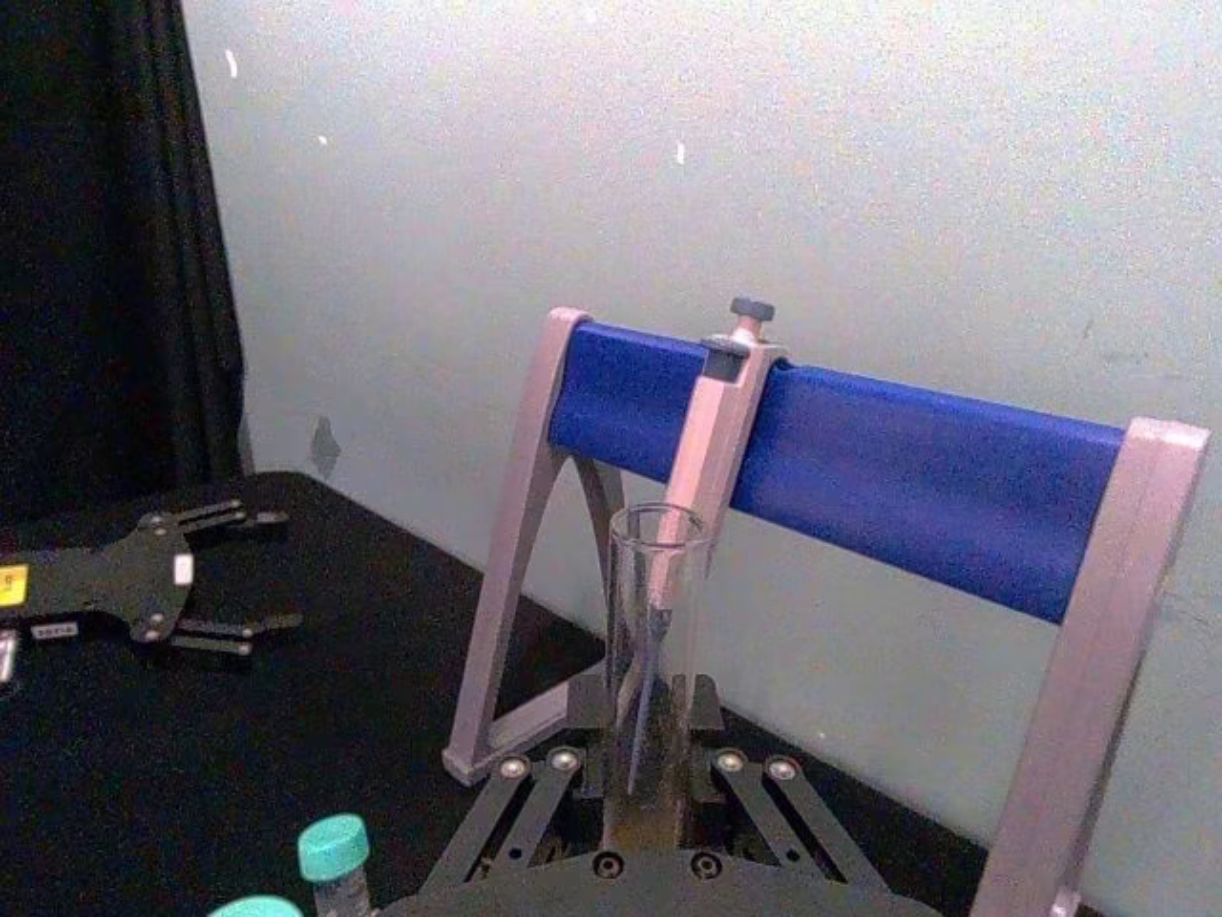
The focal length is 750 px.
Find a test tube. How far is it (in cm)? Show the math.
Pixel: (333, 849)
Opposite edges: (300, 865), (363, 865)
Span in the image = 363 − 300 = 63 px
Real span ≈ 2.0 cm
Depth = focal length × real span / span in the image = 750 × 2.0 / 63 = 23.8 cm
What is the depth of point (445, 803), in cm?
42.9
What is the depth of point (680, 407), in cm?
35.6
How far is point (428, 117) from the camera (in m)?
0.61
